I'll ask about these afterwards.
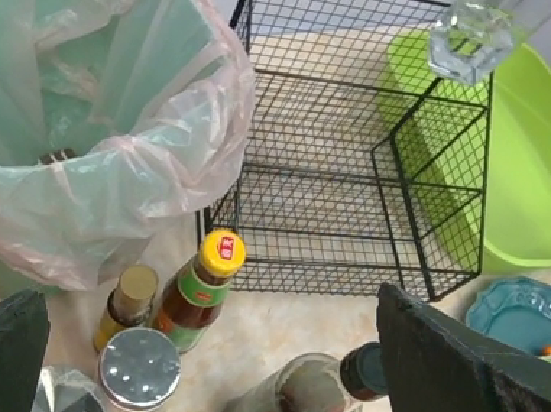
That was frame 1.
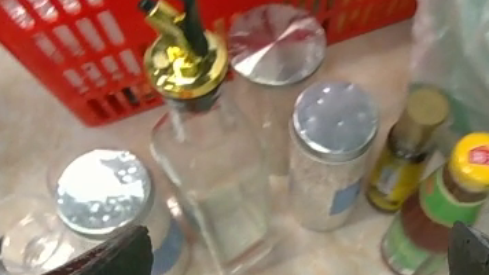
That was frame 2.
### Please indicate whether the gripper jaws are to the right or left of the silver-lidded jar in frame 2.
left

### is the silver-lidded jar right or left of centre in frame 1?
left

